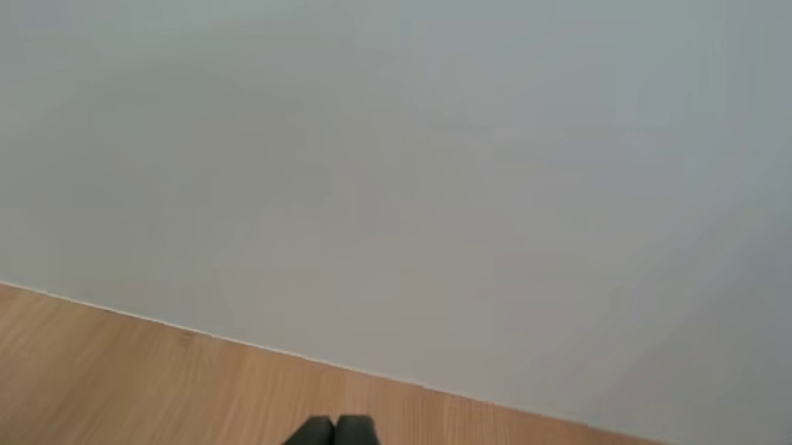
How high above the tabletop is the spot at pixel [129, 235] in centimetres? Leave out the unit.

7.5

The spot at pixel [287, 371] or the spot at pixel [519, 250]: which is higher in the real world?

spot at pixel [519, 250]

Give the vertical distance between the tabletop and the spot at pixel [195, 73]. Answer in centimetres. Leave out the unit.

20.6

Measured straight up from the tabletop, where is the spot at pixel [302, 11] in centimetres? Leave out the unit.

25.9

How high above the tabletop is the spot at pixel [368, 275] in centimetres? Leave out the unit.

9.3

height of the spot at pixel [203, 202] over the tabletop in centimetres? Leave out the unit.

11.8

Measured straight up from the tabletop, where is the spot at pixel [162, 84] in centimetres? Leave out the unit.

19.3

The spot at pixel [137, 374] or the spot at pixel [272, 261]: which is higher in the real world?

spot at pixel [272, 261]

